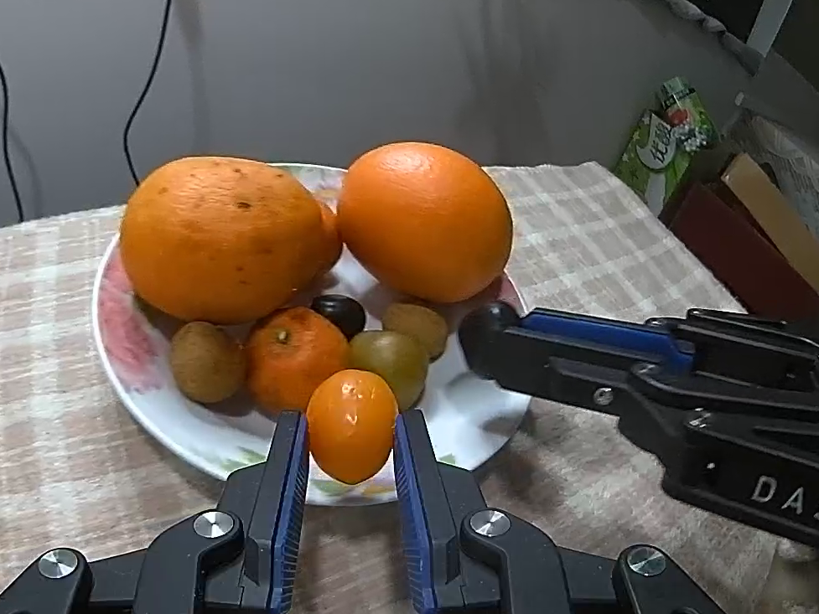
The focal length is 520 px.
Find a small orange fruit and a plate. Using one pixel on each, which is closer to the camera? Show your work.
Small orange fruit: pixel (352, 423), depth ~ 11.7 cm
Plate: pixel (147, 398), depth ~ 15.1 cm
Depths: 11.7 < 15.1
Closer: small orange fruit
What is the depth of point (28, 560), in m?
0.127
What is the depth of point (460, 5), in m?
0.454
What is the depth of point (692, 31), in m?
0.613
